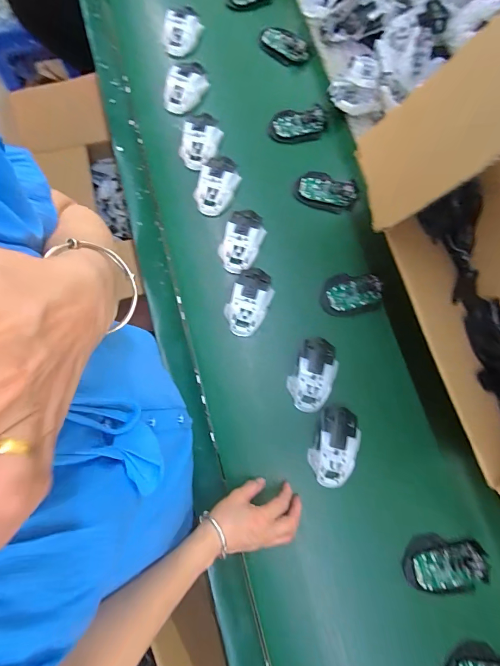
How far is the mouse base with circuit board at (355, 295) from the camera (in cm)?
59.0
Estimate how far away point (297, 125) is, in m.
0.664
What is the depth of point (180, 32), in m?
0.698
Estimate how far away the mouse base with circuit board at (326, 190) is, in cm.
64.2
